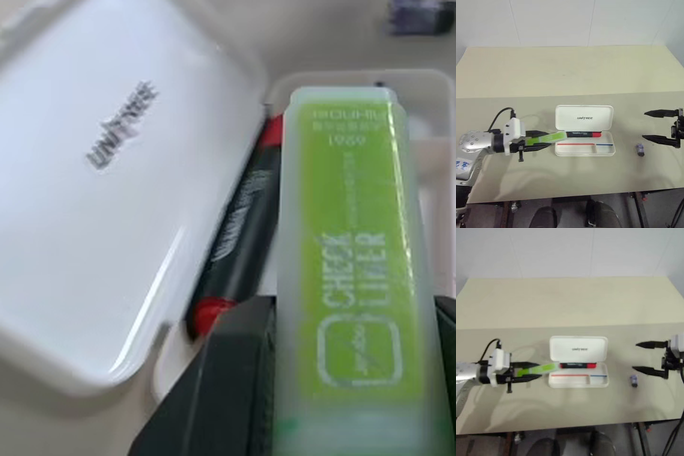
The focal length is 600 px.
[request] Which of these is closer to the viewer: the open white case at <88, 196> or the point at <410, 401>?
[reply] In the comparison between the open white case at <88, 196> and the point at <410, 401>, the closer to the camera is the point at <410, 401>.
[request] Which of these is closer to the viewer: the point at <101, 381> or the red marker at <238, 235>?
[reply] In the comparison between the point at <101, 381> and the red marker at <238, 235>, the closer to the camera is the point at <101, 381>.
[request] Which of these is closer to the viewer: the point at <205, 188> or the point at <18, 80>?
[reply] In the comparison between the point at <205, 188> and the point at <18, 80>, the closer to the camera is the point at <18, 80>.
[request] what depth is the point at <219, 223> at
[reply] Measured from the camera, the point at <219, 223> is 0.22 meters away.
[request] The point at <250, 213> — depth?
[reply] In camera coordinates, the point at <250, 213> has a depth of 0.21 meters.
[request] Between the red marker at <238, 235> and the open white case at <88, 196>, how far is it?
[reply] A string stretched from the open white case at <88, 196> to the red marker at <238, 235> would measure 0.05 meters.
